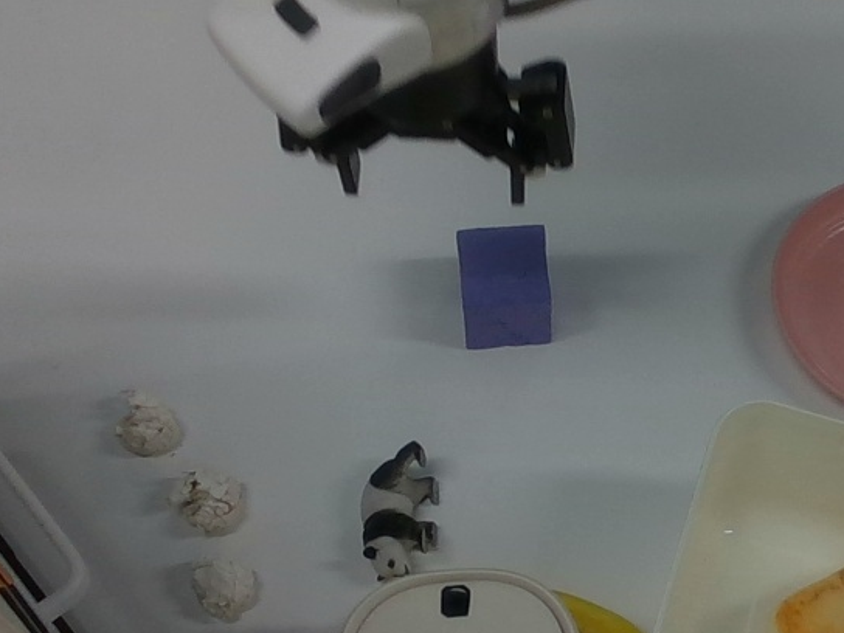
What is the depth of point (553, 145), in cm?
70.8
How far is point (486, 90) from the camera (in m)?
0.671
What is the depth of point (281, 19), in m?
0.569
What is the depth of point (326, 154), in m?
0.728
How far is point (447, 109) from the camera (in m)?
0.646
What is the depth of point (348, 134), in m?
0.705
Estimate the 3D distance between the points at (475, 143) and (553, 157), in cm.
4.3
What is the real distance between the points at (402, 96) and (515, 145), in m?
0.109
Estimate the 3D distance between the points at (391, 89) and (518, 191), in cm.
14.1
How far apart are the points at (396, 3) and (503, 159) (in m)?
0.171
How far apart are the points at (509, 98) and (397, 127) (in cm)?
5.8
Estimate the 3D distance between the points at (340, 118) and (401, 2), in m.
0.184
